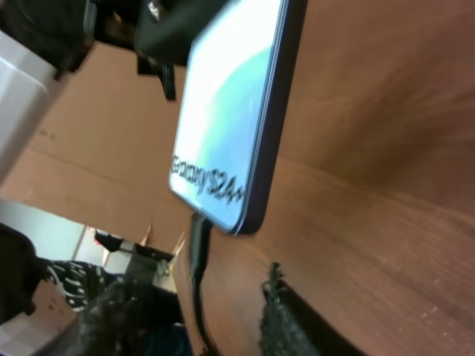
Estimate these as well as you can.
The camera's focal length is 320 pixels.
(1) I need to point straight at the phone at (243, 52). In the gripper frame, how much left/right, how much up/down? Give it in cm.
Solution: 1.2 to the right, then 6.5 up
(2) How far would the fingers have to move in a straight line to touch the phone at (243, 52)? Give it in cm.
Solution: 7.5
